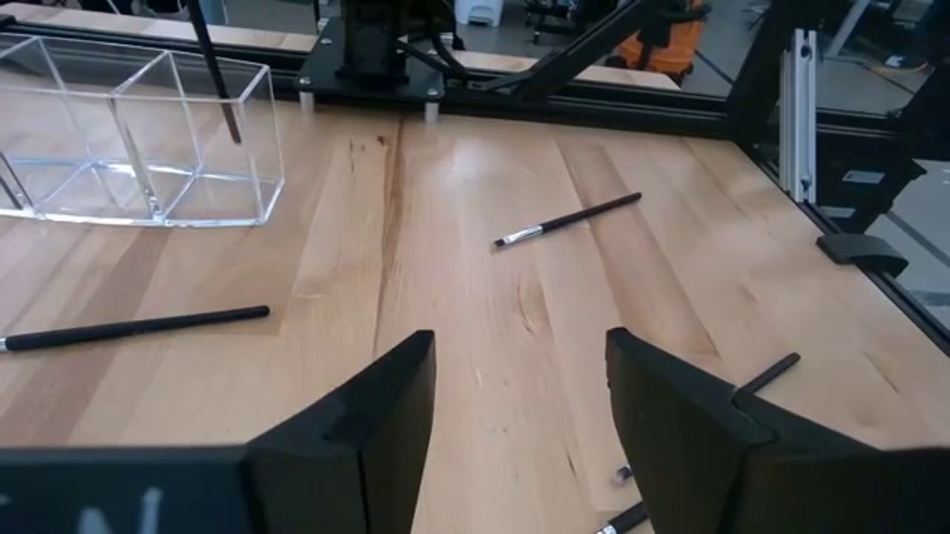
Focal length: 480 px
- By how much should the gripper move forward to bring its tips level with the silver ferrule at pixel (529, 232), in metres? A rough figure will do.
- around 0.21 metres
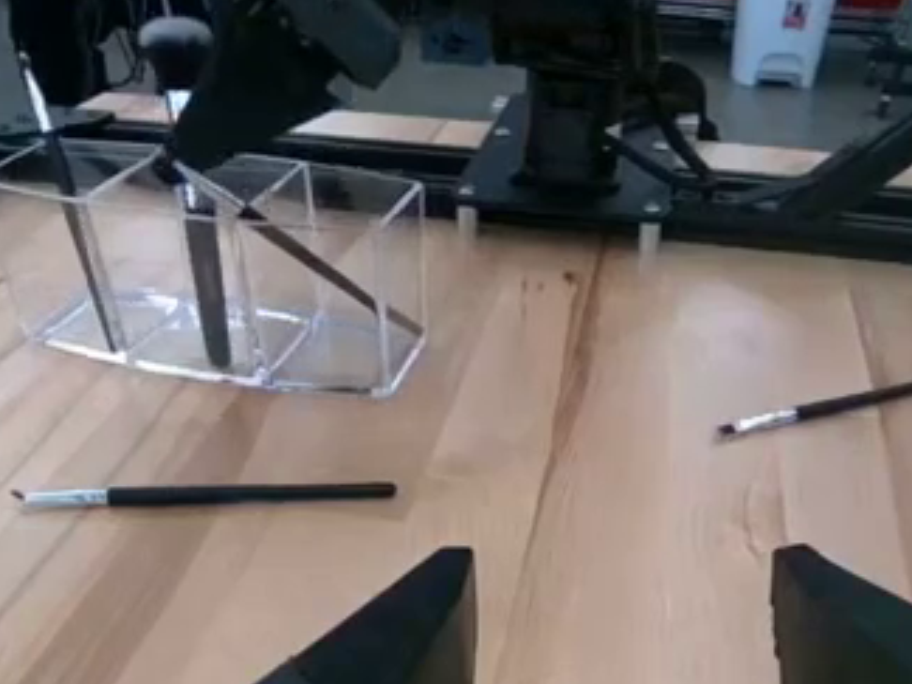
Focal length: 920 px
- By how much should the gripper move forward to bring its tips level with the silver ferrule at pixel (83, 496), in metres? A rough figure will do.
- around 0.21 metres
